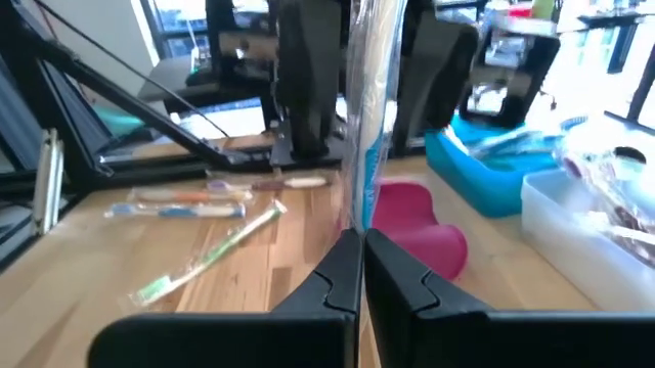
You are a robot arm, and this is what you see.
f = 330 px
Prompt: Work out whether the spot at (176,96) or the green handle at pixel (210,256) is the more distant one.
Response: spot at (176,96)

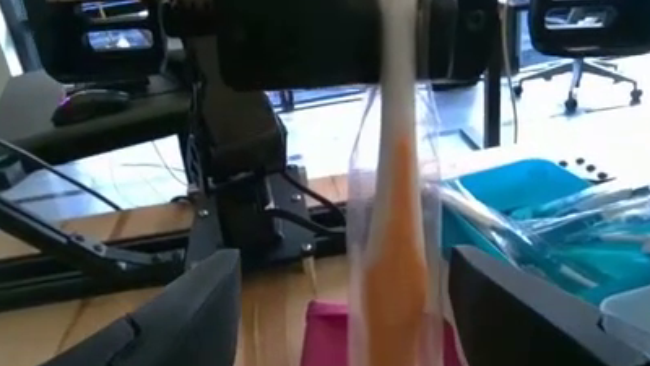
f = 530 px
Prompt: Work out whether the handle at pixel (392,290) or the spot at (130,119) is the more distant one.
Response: spot at (130,119)

